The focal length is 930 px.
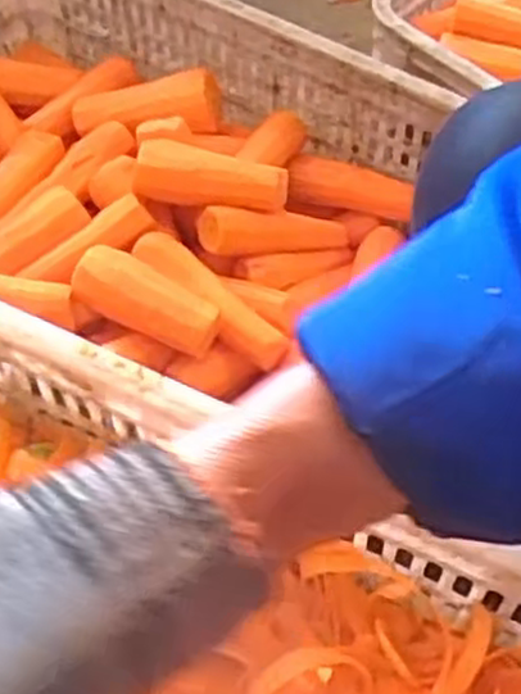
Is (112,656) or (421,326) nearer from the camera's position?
(112,656)

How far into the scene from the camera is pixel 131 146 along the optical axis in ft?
2.683

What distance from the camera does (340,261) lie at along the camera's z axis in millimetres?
796

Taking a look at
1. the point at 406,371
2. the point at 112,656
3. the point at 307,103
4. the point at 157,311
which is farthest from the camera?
the point at 307,103

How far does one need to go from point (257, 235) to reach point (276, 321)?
0.081 metres

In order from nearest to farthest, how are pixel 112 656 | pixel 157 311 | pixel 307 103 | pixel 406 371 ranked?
pixel 112 656 → pixel 406 371 → pixel 157 311 → pixel 307 103

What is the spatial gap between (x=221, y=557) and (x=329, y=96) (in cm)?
59.0

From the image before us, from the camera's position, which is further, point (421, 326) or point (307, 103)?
point (307, 103)

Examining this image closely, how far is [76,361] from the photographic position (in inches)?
21.19

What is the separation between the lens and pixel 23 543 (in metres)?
0.253

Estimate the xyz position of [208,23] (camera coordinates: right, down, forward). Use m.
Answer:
(-0.045, -0.284, 0.804)

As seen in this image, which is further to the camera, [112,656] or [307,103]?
[307,103]

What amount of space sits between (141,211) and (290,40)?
0.622ft

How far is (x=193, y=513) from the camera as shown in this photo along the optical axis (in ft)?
0.853

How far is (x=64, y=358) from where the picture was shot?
1.773 ft

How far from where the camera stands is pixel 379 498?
11.52 inches

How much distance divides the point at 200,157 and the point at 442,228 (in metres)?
0.452

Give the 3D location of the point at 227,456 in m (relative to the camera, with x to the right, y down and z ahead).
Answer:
(-0.009, 0.032, 0.276)

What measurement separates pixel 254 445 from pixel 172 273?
1.466 ft

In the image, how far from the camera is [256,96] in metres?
0.839

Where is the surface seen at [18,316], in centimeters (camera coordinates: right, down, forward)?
(-14.1, -1.9, 55.7)

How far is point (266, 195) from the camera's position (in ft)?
2.430

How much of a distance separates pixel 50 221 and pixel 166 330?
5.76 inches
